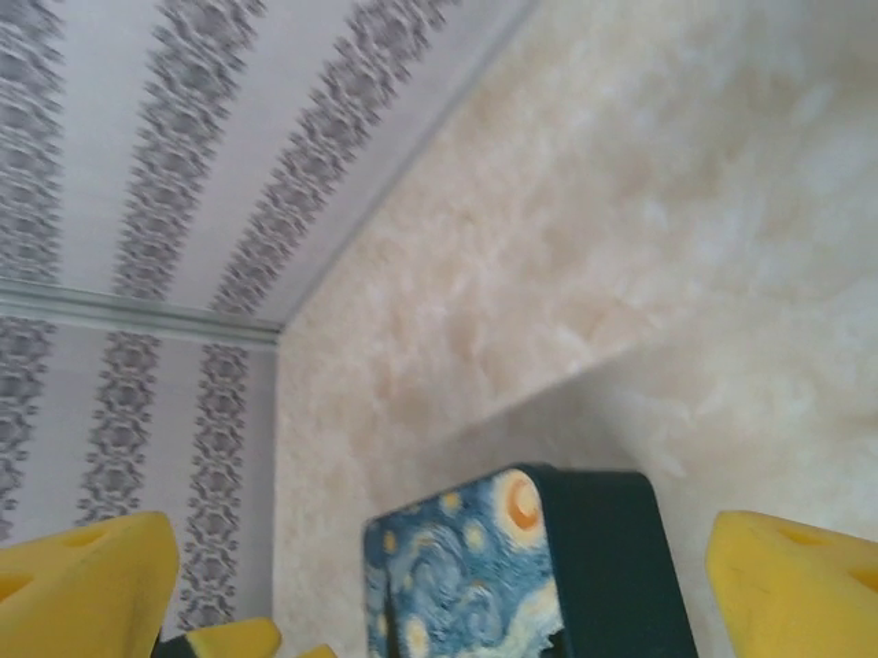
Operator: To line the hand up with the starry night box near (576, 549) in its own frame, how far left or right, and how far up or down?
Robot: Shift 5.5 centimeters right and 9.9 centimeters down.
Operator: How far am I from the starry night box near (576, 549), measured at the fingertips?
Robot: About 14.3 centimeters straight-line.
